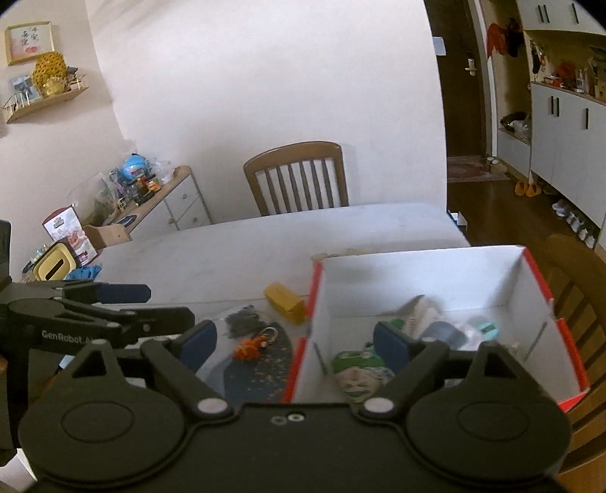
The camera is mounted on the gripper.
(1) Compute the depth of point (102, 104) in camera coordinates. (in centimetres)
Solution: Roughly 105.3 cm.
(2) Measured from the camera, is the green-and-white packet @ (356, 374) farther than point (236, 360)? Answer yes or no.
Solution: No.
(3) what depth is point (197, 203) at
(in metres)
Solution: Its depth is about 1.410 m.
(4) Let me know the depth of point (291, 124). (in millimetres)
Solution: 1192 mm, roughly.
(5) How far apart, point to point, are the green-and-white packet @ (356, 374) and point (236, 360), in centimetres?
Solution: Estimated: 19.0 cm.
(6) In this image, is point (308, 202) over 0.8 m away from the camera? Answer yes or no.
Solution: Yes.
